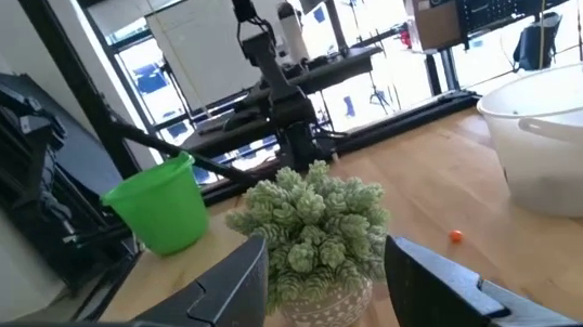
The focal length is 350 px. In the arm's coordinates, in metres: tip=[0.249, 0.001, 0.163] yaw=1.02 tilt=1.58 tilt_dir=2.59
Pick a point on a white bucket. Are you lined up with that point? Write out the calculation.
White bucket: at (562, 114)
Going straight down, the gripper lands: below the picture
Offset right in the picture: about 0.201 m
Offset up in the picture: about 0.196 m
Picture right, in the arm's axes = (cos(yaw), sin(yaw)) = (cos(1.02), sin(1.02)) = (0.523, 0.852)
Picture up, in the arm's axes = (-sin(yaw), cos(yaw)) = (-0.852, 0.523)
Move = offset right * picture right + offset up * picture up = 0.201 * (0.523, 0.852) + 0.196 * (-0.852, 0.523) = (-0.062, 0.274) m
Goal = tip + move = (0.249, 0.001) + (-0.062, 0.274) = (0.187, 0.275) m
Length of the move = sqrt((-0.062)^2 + 0.274^2) = 0.281 m
Lined up (within 0.02 m)? 0.281 >= 0.02, so no
